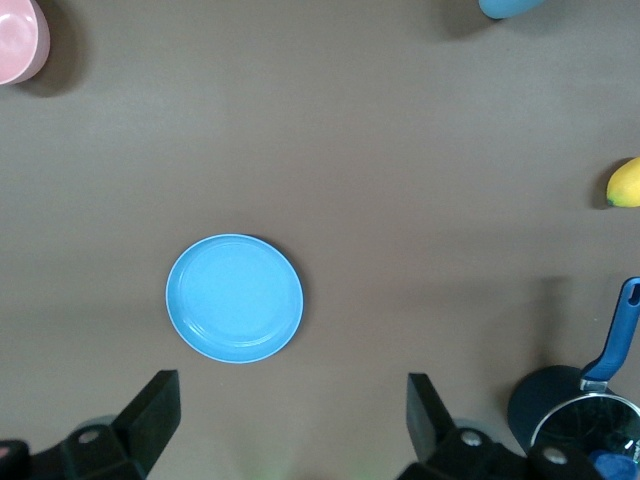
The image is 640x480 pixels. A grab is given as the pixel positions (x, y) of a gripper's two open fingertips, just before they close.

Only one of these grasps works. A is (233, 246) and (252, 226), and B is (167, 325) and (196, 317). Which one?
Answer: B

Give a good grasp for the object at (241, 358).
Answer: [[247, 337], [257, 367]]

